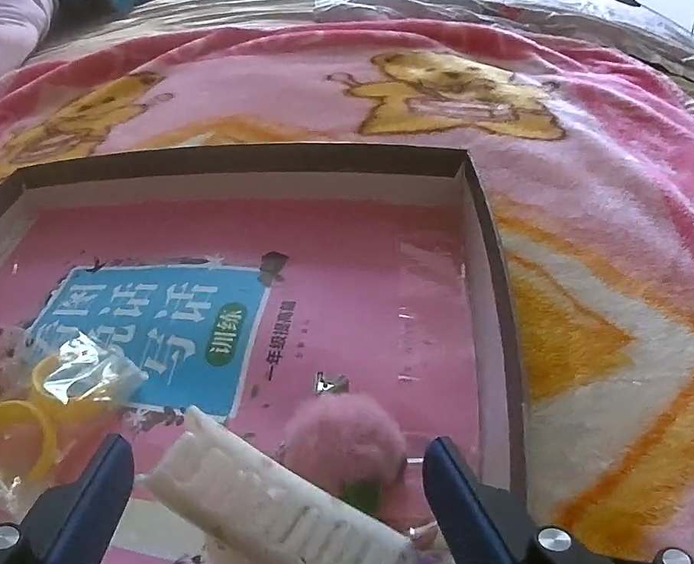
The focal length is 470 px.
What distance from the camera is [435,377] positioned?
0.596 ft

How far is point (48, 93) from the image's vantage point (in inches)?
19.14

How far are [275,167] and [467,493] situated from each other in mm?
216

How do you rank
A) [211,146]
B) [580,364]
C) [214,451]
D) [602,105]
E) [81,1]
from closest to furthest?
[214,451], [580,364], [211,146], [602,105], [81,1]

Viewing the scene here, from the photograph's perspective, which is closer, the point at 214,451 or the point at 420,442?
the point at 214,451

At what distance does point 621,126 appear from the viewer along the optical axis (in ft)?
1.139

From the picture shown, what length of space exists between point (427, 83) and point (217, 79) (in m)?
0.210

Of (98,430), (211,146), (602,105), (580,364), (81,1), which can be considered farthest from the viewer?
(81,1)

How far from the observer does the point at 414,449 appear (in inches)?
6.28

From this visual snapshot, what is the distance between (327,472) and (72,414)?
10.5 cm

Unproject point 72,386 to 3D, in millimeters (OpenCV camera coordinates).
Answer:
(-109, 41, 161)

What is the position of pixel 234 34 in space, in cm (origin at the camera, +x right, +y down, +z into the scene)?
(-13.1, -31.9, 52.8)

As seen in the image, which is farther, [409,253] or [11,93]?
[11,93]

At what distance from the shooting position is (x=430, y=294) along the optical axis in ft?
0.703

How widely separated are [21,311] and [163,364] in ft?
0.353

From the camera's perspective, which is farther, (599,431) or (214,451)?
(599,431)

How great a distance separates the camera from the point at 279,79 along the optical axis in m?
0.422

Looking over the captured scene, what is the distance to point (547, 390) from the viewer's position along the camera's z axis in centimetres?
17.6

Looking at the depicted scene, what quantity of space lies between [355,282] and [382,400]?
2.57 inches

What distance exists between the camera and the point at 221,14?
2.461 feet

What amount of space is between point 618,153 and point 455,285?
0.212 meters

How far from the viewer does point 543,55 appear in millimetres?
483

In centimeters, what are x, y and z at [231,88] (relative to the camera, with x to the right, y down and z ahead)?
(-10.6, -19.0, 41.9)
